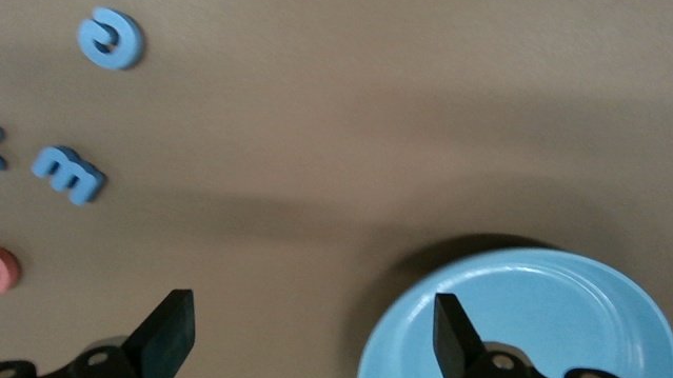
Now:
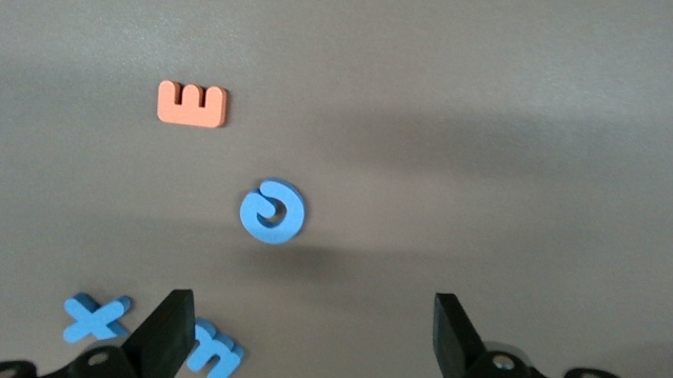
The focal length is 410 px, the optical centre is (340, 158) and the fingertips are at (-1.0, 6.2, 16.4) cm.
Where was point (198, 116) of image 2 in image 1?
out of view
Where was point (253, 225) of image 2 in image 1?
[90, 50]
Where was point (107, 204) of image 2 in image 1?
out of view
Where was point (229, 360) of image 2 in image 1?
[86, 181]
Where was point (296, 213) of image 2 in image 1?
[130, 41]
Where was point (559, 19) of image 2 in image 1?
out of view
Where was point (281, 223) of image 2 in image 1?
[117, 50]
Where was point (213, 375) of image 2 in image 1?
[73, 194]
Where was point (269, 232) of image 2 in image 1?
[106, 58]
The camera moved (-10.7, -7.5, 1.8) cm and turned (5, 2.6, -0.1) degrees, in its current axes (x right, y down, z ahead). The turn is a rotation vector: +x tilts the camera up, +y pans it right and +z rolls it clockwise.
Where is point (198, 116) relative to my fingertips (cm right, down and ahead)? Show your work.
Match in image 1: out of view, so can't triangulate
Depth ≈ 20.1 cm
Right of the camera = (x - centre x) · depth / focal length = (198 - 340) · 20.1 / 410 = -7.0 cm
Down from the camera = (y - centre y) · depth / focal length = (116 - 158) · 20.1 / 410 = -2.1 cm
From the fingertips = (right, down, depth) - fingertips = (-7.0, -2.1, 20.1) - (-1.0, 6.2, 16.4) = (-6.0, -8.3, 3.7) cm
Would the fingertips close on that exact spot? no
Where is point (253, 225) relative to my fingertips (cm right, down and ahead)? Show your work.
Match in image 1: (90, 50)
Lens distortion: small
With the camera's turn undone = (90, 50) rotated by (-5, -2.6, 0.1) degrees = (69, 84)
Disparity in x = 69 - 253 = -184 px
Pixels from centre = 69 - 340 = -271 px
Depth = (focal length · move right - pixels from centre · move ahead) / disparity = (410 · (-10.7) - (-271) · 1.8) / (-184) = (-4387 - (-487.8)) / (-184) = -3899.2 / (-184) = 21.2 cm
Right of the camera = (x - centre x) · depth / focal length = (253 - 340) · 21.2 / 410 = -4.5 cm
Down from the camera = (y - centre y) · depth / focal length = (225 - 158) · 21.2 / 410 = 3.5 cm
From the fingertips = (right, down, depth) - fingertips = (-4.5, 3.5, 21.2) - (-1.0, 6.2, 16.4) = (-3.5, -2.7, 4.8) cm
Would the fingertips close on that exact spot? no
